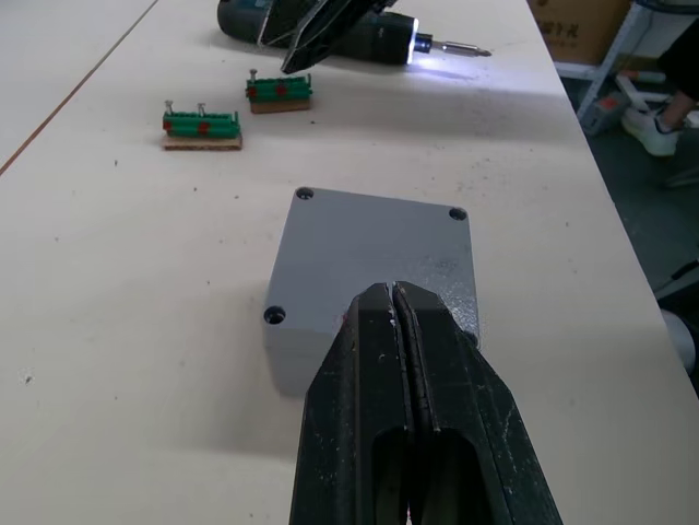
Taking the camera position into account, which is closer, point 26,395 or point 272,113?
point 26,395

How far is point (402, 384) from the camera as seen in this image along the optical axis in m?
0.064

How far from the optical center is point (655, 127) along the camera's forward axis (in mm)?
1443

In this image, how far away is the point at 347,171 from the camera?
0.281m

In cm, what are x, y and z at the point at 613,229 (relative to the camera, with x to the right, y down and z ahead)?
(16.9, -1.8, 27.2)

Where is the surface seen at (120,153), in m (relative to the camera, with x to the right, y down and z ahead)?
(-0.145, -0.066, 0.270)

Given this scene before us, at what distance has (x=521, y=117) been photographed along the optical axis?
34.6 centimetres

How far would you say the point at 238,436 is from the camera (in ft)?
0.557

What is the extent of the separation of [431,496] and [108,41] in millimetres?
425

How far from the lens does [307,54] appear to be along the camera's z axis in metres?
0.289

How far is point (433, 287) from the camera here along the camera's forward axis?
160 mm

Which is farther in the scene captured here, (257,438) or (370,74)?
(370,74)

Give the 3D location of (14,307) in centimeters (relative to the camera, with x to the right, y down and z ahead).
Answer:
(-15.6, 2.3, 19.6)

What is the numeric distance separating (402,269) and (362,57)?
0.274 m

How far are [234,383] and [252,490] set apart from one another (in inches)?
1.72

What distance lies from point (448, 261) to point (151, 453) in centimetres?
13.7

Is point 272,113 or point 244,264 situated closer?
point 244,264

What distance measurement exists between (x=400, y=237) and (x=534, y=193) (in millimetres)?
156

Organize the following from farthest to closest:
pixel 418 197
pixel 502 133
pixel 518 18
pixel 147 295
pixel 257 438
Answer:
pixel 518 18
pixel 502 133
pixel 418 197
pixel 147 295
pixel 257 438

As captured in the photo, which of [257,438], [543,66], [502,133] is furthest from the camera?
[543,66]

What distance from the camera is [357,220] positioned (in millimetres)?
179

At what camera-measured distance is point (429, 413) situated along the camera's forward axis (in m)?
0.060

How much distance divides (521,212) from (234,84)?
232mm
